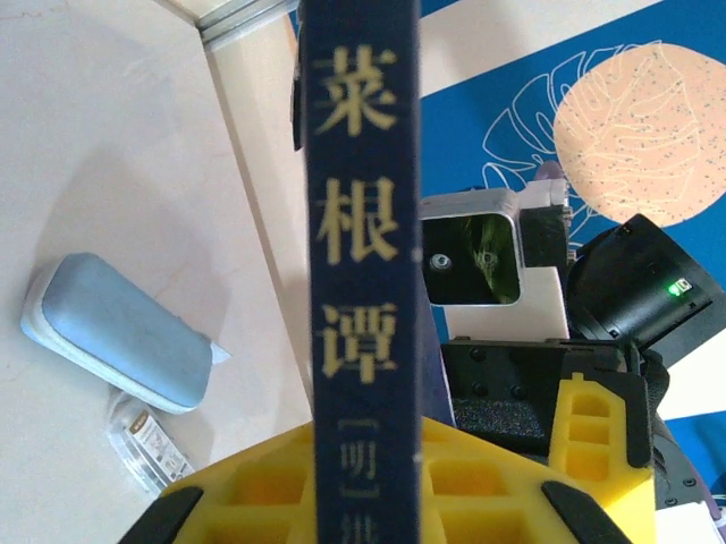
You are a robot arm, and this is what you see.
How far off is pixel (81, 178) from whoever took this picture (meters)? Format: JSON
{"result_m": 0.408}
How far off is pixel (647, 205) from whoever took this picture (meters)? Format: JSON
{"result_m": 0.571}
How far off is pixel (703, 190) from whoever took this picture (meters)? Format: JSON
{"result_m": 0.552}
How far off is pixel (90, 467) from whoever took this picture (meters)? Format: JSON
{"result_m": 0.341}
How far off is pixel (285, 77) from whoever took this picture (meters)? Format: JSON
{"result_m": 0.721}
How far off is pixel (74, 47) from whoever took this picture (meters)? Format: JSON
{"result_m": 0.443}
